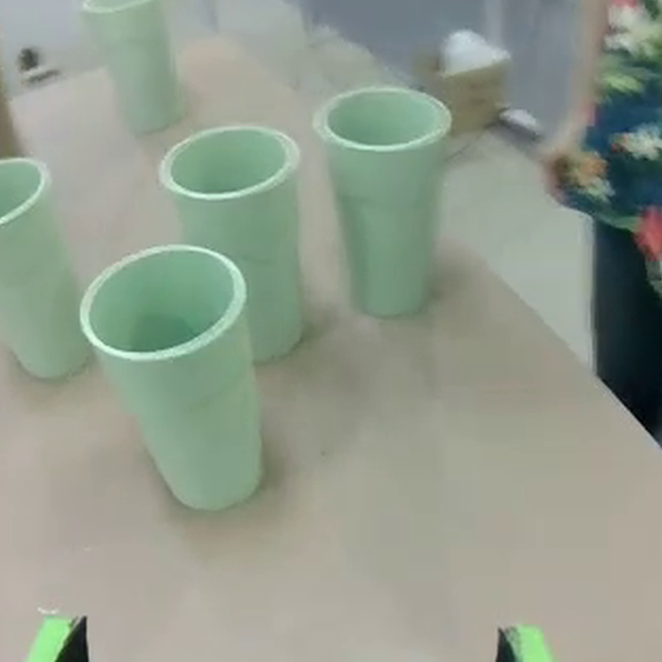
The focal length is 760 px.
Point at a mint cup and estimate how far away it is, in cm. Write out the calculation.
Pixel: (163, 315)
Edges: (130, 408), (249, 345)
Size in pixels = √((249 - 130)² + (408 - 345)²) = 135 px
Physical size ≈ 7.3 cm
Depth = focal length × physical size / size in pixels = 760 × 7.3 / 135 = 41.1 cm
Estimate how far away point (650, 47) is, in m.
0.559
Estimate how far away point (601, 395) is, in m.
0.511
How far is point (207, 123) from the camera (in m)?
0.838
